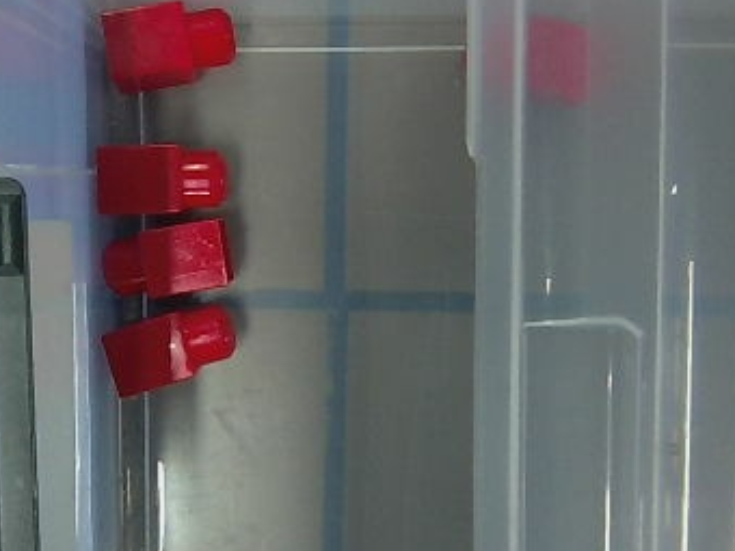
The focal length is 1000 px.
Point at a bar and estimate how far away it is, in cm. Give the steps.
Position in the image: (163, 173)
Endpoints: (98, 180), (228, 180)
Span in pixels = 228 - 98 = 130 px
True span ≈ 5.8 cm
Depth = focal length · true span / span in pixels = 1000 · 5.8 / 130 = 44.6 cm
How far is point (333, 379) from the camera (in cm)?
48.6
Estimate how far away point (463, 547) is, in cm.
49.1
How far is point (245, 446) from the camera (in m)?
0.489
